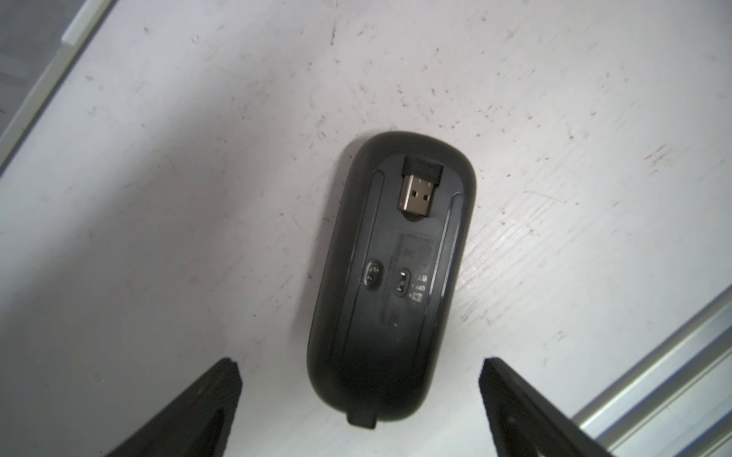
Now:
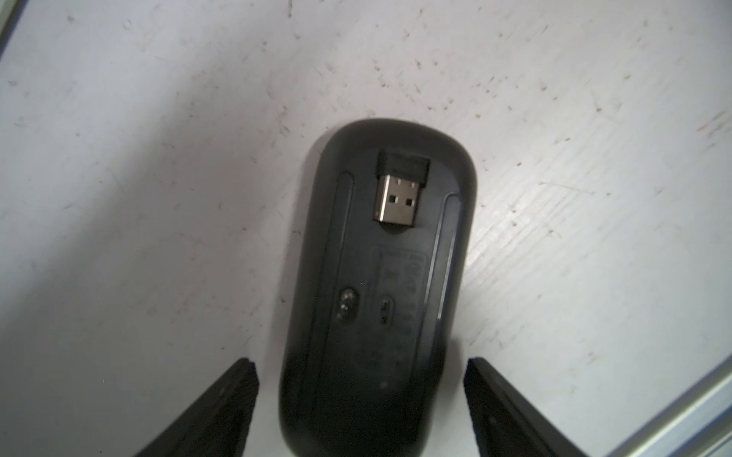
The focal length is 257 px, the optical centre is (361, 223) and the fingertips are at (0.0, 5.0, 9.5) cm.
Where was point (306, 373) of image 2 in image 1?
[337, 328]
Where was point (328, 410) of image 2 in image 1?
[353, 358]
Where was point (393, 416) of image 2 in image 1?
[404, 365]
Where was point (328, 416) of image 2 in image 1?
[353, 363]
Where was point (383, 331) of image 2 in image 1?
[400, 297]
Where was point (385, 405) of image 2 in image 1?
[398, 356]
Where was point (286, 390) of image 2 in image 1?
[318, 343]
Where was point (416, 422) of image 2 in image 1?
[422, 371]
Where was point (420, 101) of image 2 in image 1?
[433, 119]
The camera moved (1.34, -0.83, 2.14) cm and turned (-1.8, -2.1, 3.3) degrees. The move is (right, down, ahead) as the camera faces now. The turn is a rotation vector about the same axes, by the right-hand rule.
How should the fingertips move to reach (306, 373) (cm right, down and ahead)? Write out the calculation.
In image 1: (337, 328)
Lens distortion: small
Without the rotation = (337, 328) rotated by (1.8, 2.1, -3.3) degrees = (352, 319)
Shift in y = 319 - 373 = -54 px
Pixels from centre = 319 - 223 = 96 px
Depth = (focal length · move down - pixels from centre · move ahead) / shift = (257 · (-0.83) - 96 · 2.14) / (-54) = (-213.31 - 205.44) / (-54) = -418.75 / (-54) = 7.8 cm
Right of the camera ≈ -1.7 cm
Down from the camera ≈ 4.2 cm
From the fingertips = (right, down, depth) - fingertips = (-1.7, 4.2, 7.8) - (0.0, 5.0, 9.5) = (-1.7, -0.8, -1.7) cm
Between the fingers? maybe
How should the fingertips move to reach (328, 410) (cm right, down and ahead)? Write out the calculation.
In image 1: (353, 358)
Lens distortion: small
Without the rotation = (353, 358) rotated by (1.8, 2.1, -3.3) degrees = (370, 348)
Shift in y = 348 - 410 = -62 px
Pixels from centre = 348 - 223 = 125 px
Depth = (focal length · move down - pixels from centre · move ahead) / shift = (257 · (-0.83) - 125 · 2.14) / (-62) = (-213.31 - 267.5) / (-62) = -480.81 / (-62) = 7.8 cm
Right of the camera ≈ -1.0 cm
Down from the camera ≈ 5.3 cm
From the fingertips = (right, down, depth) - fingertips = (-1.0, 5.3, 7.8) - (0.0, 5.0, 9.5) = (-1.0, 0.3, -1.7) cm
Between the fingers? yes
